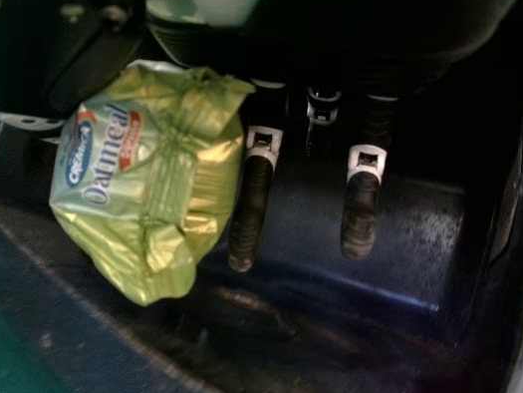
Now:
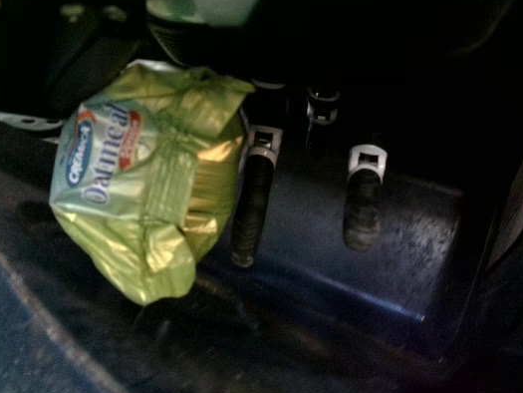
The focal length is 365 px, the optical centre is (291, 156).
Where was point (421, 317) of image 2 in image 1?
[436, 307]
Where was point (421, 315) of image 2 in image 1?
[436, 305]
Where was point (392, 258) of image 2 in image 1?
[405, 256]
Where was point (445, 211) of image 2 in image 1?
[450, 209]
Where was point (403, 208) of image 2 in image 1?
[412, 209]
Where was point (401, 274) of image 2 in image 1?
[415, 270]
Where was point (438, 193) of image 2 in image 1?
[442, 192]
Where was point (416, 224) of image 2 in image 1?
[425, 222]
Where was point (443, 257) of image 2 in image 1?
[452, 251]
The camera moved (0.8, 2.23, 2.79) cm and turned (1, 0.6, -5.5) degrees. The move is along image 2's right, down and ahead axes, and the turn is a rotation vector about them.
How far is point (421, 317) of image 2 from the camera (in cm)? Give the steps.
Same point in image 1: (436, 307)
Lens distortion: too large to triangulate
Estimated depth ≈ 27.4 cm
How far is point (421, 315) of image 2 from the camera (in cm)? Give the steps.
Same point in image 1: (436, 305)
Lens distortion: too large to triangulate
Estimated depth ≈ 27.6 cm
